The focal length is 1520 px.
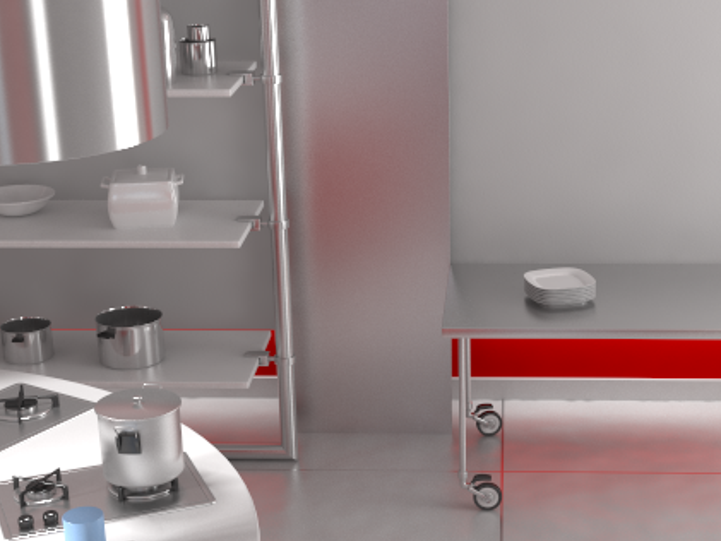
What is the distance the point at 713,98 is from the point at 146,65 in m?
2.78

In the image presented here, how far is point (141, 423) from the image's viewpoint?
3.28m

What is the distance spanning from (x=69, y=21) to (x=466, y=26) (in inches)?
102

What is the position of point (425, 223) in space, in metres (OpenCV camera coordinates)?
(0.24, -0.17, 5.58)

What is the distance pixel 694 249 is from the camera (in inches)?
220

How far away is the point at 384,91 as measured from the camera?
5.44 meters

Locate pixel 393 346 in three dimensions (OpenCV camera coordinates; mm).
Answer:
(124, 289, 5733)

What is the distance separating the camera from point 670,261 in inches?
221

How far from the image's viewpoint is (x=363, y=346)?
5743mm

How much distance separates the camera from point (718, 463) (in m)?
5.49

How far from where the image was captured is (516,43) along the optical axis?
5.42 metres

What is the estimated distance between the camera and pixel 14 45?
3017 millimetres

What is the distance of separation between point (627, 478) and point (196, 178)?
1.93m

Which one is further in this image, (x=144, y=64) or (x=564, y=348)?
(x=564, y=348)

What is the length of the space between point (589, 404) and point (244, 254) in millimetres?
1516

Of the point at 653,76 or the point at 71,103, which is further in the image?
the point at 653,76

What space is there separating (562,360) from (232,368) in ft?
4.71

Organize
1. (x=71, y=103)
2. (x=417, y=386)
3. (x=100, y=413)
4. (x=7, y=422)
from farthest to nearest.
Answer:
1. (x=417, y=386)
2. (x=7, y=422)
3. (x=100, y=413)
4. (x=71, y=103)

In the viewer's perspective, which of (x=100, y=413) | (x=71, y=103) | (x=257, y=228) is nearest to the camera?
(x=71, y=103)

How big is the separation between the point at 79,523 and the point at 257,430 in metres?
2.93

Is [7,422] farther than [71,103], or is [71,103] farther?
[7,422]

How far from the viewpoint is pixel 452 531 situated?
199 inches

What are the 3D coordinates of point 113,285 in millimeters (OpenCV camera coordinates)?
(-935, 58, 5835)
